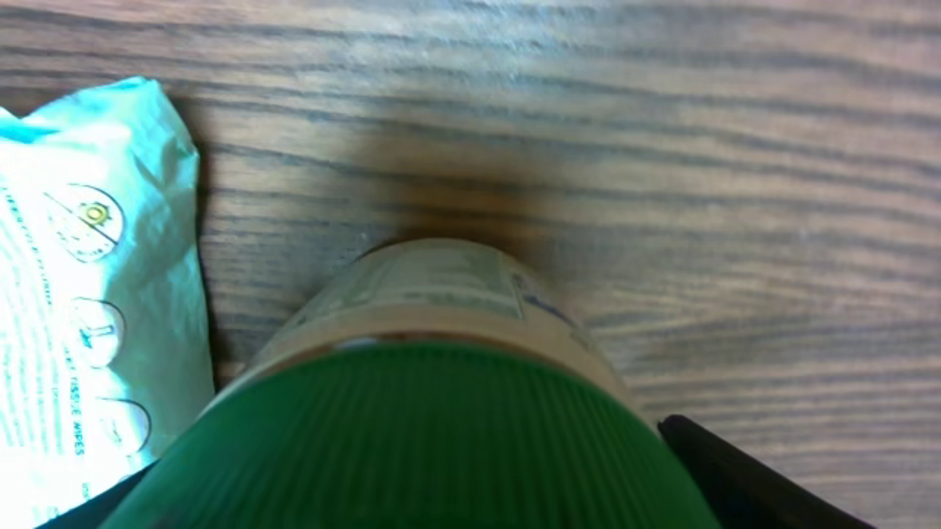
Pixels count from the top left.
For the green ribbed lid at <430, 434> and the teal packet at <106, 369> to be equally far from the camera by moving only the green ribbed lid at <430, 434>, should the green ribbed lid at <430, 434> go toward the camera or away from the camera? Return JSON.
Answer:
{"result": "away from the camera"}
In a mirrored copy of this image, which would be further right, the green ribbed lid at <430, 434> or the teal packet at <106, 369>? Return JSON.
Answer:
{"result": "the teal packet"}
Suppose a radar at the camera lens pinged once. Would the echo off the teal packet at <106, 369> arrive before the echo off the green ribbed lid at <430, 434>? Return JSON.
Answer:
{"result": "no"}
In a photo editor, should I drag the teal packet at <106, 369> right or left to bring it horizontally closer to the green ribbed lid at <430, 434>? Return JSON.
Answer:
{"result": "right"}
